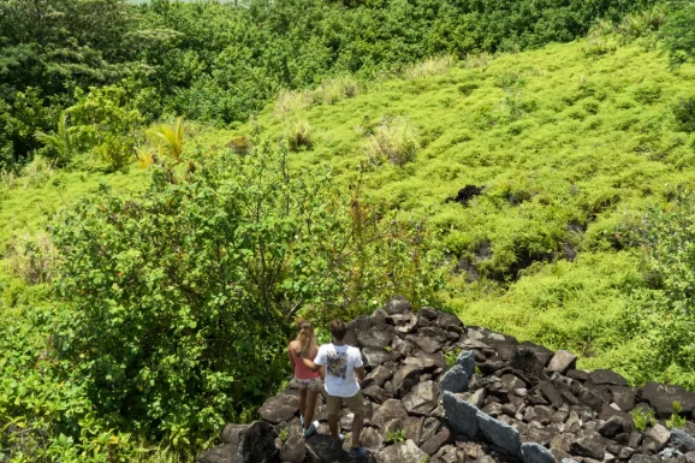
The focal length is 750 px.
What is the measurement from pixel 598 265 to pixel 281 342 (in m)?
4.43

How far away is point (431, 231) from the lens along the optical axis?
11.3 m

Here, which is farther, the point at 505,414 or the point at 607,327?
the point at 607,327

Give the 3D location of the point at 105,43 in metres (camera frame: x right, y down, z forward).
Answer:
(-7.97, -6.18, 24.42)

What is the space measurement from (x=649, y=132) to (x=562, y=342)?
595 cm

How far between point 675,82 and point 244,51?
47.5 ft

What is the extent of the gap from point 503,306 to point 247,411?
3595 mm

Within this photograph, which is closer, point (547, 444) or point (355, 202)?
point (547, 444)

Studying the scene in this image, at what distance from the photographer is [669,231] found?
29.9 ft

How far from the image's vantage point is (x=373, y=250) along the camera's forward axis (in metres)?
9.09

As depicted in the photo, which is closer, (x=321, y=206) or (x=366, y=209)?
(x=321, y=206)

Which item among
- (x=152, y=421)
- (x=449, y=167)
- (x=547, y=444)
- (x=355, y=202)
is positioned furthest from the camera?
(x=449, y=167)

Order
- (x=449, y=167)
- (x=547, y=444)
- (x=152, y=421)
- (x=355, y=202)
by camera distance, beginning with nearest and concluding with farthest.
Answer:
(x=547, y=444) → (x=152, y=421) → (x=355, y=202) → (x=449, y=167)

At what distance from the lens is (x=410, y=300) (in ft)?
29.1

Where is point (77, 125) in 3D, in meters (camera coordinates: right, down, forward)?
(-7.01, -2.76, 19.38)

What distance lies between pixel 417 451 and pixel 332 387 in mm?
894

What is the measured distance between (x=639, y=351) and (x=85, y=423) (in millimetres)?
5396

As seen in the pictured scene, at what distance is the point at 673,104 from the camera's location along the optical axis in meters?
13.7

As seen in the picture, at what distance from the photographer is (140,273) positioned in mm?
7429

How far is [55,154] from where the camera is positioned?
1898 cm

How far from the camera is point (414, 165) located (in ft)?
45.5

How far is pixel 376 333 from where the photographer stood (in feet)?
25.9

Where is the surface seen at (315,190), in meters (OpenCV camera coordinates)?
(-0.38, -0.50, 9.04)
